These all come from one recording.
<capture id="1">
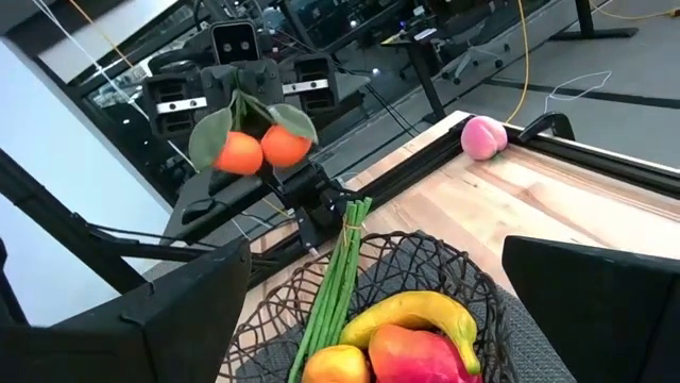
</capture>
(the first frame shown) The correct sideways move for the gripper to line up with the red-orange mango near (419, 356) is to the right.
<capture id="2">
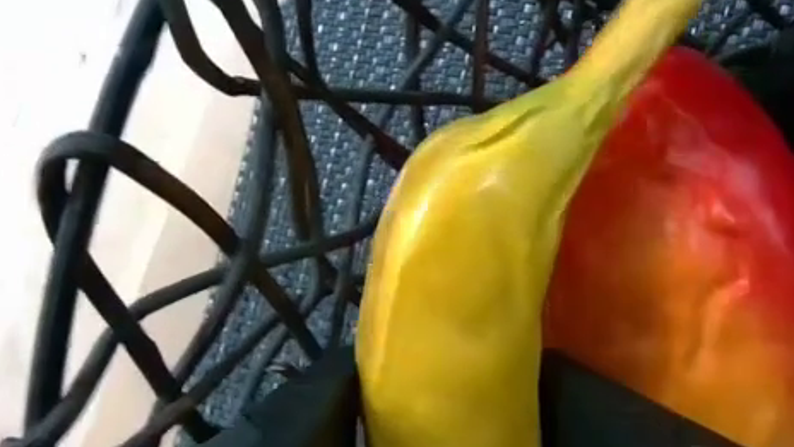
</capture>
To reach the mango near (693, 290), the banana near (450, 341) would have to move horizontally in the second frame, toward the right.
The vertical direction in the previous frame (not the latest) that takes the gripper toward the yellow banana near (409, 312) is down.
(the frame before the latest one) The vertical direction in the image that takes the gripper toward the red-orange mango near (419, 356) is down.
